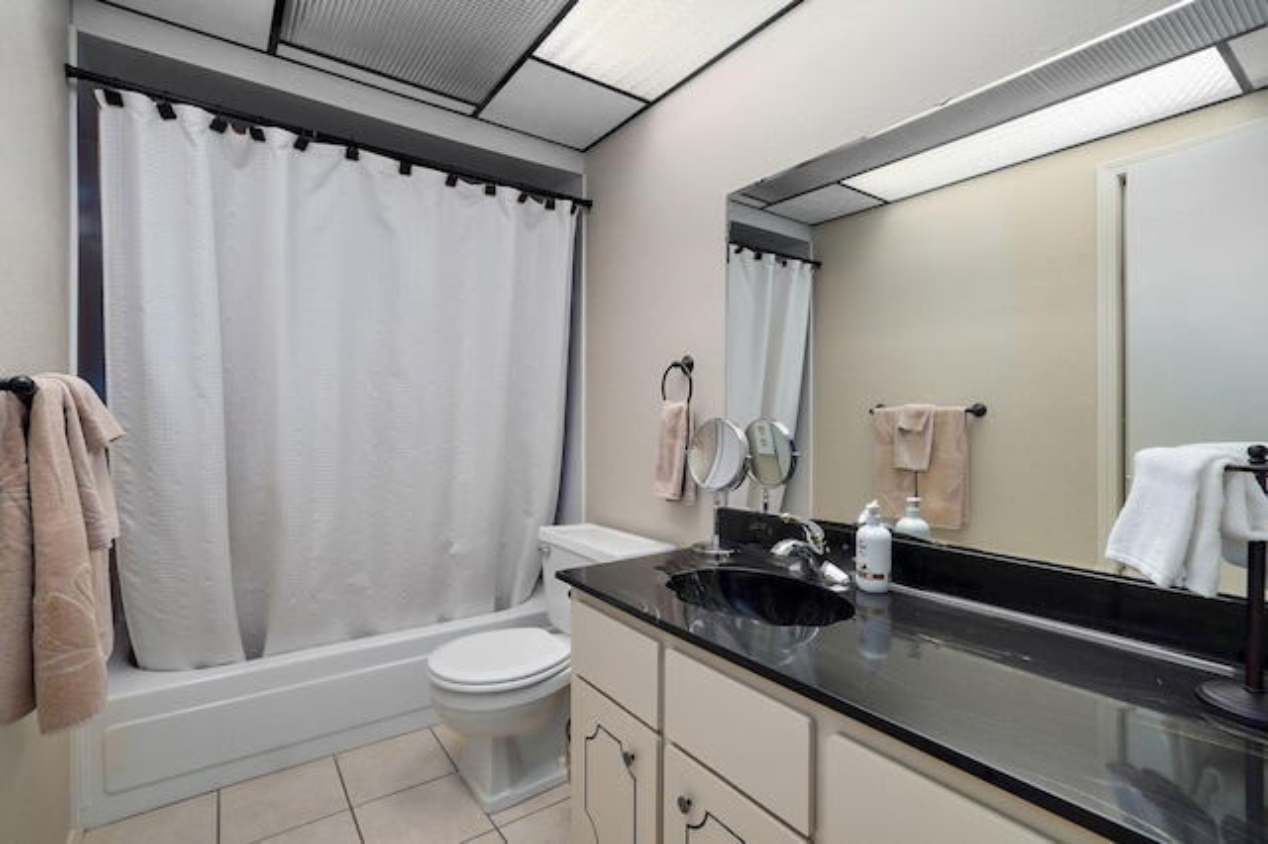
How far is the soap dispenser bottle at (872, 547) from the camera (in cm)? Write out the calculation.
Endpoints: (875, 500), (872, 593)
True span ≈ 21.4 cm
Apparent span = √((875 − 872)² + (593 − 500)²) = 93 px
Focal length ≈ 560 px
Depth = focal length × true span / apparent span = 560 × 21.4 / 93 = 128.9 cm
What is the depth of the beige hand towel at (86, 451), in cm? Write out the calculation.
Endpoints: (62, 374), (112, 546)
True span ≈ 38.6 cm
Apparent span = √((112 − 62)² + (546 − 374)²) = 179 px
Depth = focal length × true span / apparent span = 560 × 38.6 / 179 = 120.8 cm
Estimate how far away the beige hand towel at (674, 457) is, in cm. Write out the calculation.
Endpoints: (675, 401), (670, 501)
True span ≈ 36.5 cm
Apparent span = √((675 − 670)² + (501 − 401)²) = 100 px
Depth = focal length × true span / apparent span = 560 × 36.5 / 100 = 204.4 cm
